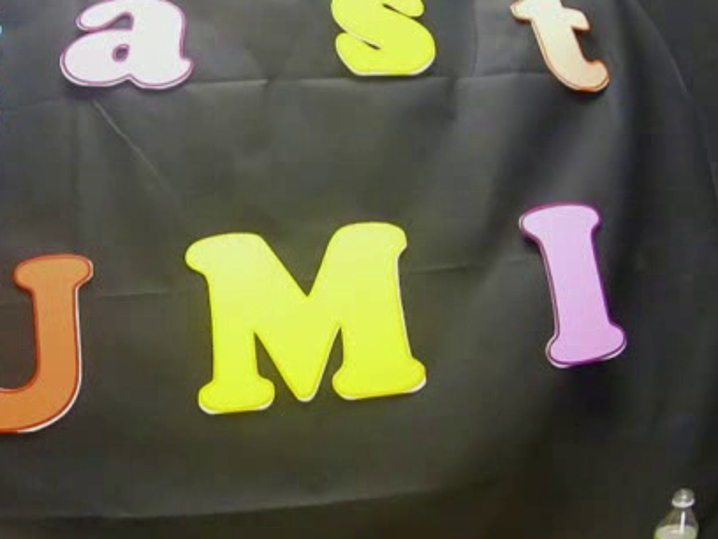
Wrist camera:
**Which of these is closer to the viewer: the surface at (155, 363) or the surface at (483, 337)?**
the surface at (155, 363)

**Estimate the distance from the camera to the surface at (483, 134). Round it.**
approx. 0.95 m

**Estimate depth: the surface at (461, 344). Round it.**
approx. 0.87 m

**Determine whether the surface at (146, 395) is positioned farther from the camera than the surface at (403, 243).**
no

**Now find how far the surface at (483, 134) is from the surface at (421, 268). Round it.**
approx. 0.30 m

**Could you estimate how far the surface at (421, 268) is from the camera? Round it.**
approx. 0.88 m

